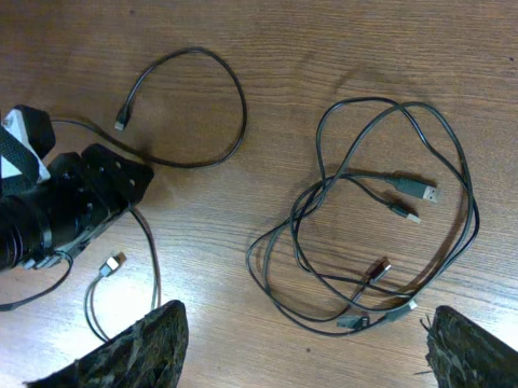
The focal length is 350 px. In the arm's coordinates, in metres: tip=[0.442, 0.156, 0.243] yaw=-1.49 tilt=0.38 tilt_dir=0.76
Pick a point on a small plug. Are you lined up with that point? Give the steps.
Small plug: at (112, 264)
Spot straight below the gripper: (375, 196)
Error right in the picture ~ -0.314 m
Error up in the picture ~ -0.100 m
Picture right, in the arm's axes = (cos(yaw), sin(yaw)) = (cos(-1.49), sin(-1.49)) = (0.081, -0.997)
Picture up, in the arm's axes = (-sin(yaw), cos(yaw)) = (0.997, 0.081)
Move = error right * picture right + error up * picture up = -0.314 * (0.081, -0.997) + (-0.100) * (0.997, 0.081) = (-0.125, 0.305) m
New position = tip + move = (0.442, 0.156) + (-0.125, 0.305) = (0.317, 0.461) m
Length of the move = sqrt((-0.125)**2 + 0.305**2) = 0.330 m
Lined up (within 0.02 m)? 0.330 >= 0.02, so no
